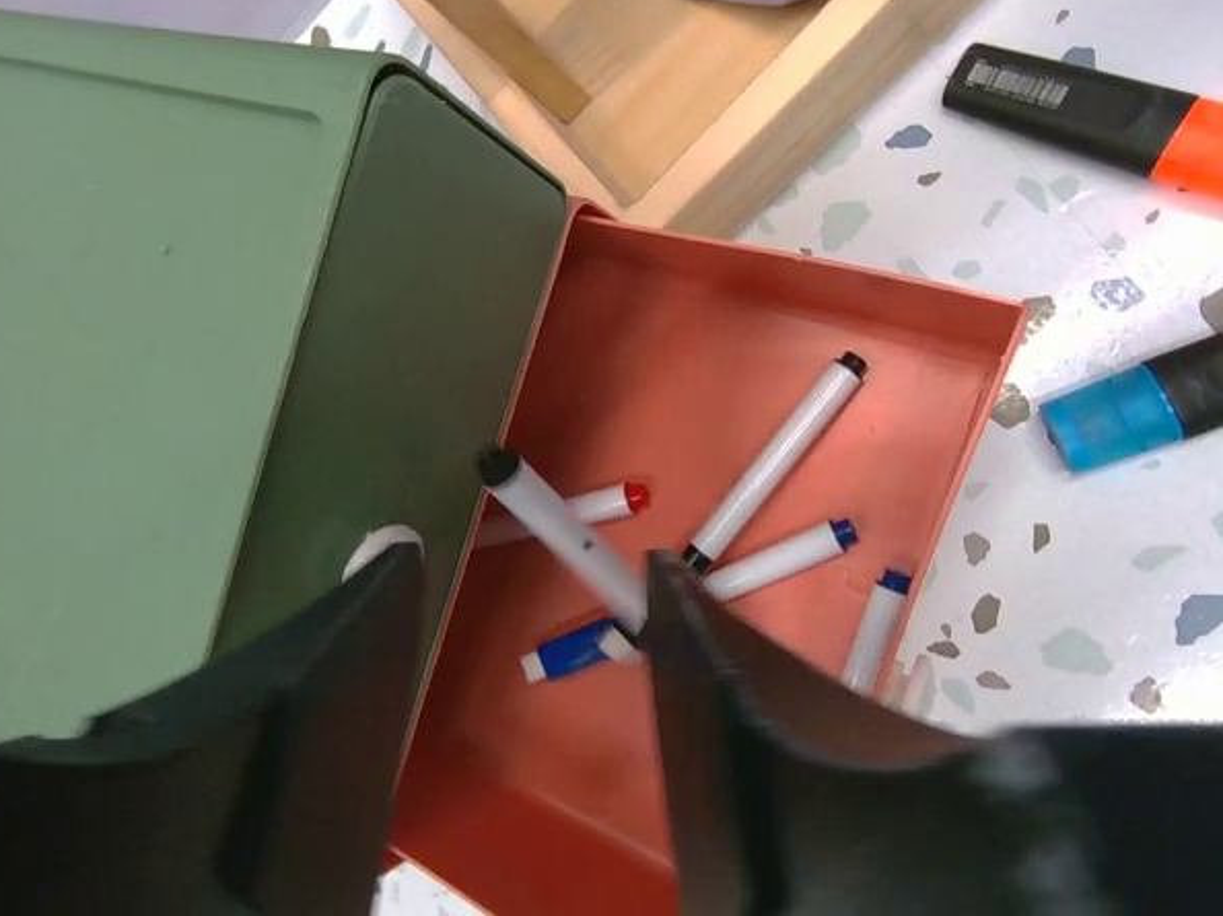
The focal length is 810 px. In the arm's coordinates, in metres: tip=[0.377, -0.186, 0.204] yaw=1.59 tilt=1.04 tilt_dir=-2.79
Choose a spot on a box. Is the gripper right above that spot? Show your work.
Box: pixel (680, 344)
Going straight down, the gripper lands at: (605, 555)
Gap right in the picture ≈ -0.010 m (measured in the arm's xy plane; from this camera angle, the point appears right of the landing spot)
Gap up in the picture ≈ 0.062 m
Picture right, in the arm's axes = (cos(yaw), sin(yaw)) = (cos(1.59), sin(1.59)) = (-0.019, 1.000)
Picture up, in the arm's axes = (-sin(yaw), cos(yaw)) = (-1.000, -0.019)
Move = gap right * picture right + gap up * picture up = -0.010 * (-0.019, 1.000) + 0.062 * (-1.000, -0.019) = (-0.062, -0.011) m
Goal = tip + move = (0.377, -0.186) + (-0.062, -0.011) = (0.315, -0.197) m
Distance to move = sqrt((-0.062)^2 + (-0.011)^2) = 0.063 m
Lined up (within 0.02 m)? 0.063 >= 0.02, so no
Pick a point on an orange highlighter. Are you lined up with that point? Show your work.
Orange highlighter: pixel (1156, 132)
Going straight down, the gripper lands at: (605, 555)
Gap right in the picture ≈ 0.128 m
Gap up in the picture ≈ 0.130 m
Picture right, in the arm's axes = (cos(yaw), sin(yaw)) = (cos(1.59), sin(1.59)) = (-0.019, 1.000)
Picture up, in the arm's axes = (-sin(yaw), cos(yaw)) = (-1.000, -0.019)
Move = gap right * picture right + gap up * picture up = 0.128 * (-0.019, 1.000) + 0.130 * (-1.000, -0.019) = (-0.132, 0.126) m
Goal = tip + move = (0.377, -0.186) + (-0.132, 0.126) = (0.245, -0.060) m
Distance to move = sqrt((-0.132)^2 + 0.126^2) = 0.182 m
Lined up (within 0.02 m)? 0.182 >= 0.02, so no
